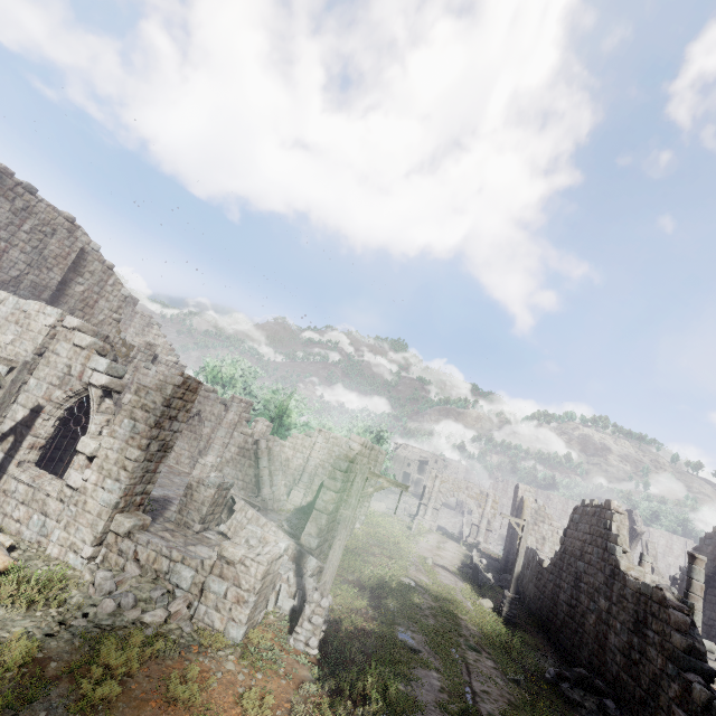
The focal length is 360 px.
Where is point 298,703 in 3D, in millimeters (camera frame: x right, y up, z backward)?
(-1196, -6899, -7156)

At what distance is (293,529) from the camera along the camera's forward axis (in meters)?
19.6

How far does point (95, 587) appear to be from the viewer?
28.0ft

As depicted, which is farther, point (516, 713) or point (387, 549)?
point (387, 549)

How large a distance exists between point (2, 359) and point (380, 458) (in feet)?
74.8

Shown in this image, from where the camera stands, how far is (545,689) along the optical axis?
11430 mm

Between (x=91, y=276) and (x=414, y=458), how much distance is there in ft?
223

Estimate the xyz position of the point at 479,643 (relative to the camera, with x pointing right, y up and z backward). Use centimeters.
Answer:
(451, -1061, -1329)

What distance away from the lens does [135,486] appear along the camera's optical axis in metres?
10.4

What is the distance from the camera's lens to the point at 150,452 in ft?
34.8

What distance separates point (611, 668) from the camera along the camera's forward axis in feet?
41.0

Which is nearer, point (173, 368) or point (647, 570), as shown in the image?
point (647, 570)

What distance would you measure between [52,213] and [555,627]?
1345 inches

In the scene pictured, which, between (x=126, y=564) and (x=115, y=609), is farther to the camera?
(x=126, y=564)

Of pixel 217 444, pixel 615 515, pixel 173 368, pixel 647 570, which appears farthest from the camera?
pixel 173 368

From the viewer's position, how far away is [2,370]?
11.8 m

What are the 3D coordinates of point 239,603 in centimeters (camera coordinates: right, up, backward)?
(-285, -593, -864)

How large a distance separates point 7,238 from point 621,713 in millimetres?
32262

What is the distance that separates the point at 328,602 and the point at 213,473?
1715 centimetres

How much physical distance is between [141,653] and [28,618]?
8.08 feet

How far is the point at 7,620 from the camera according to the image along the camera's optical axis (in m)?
6.93

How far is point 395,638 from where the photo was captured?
11.2 meters

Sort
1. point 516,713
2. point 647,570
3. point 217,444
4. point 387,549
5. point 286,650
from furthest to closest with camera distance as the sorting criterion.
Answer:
point 217,444 → point 387,549 → point 647,570 → point 516,713 → point 286,650
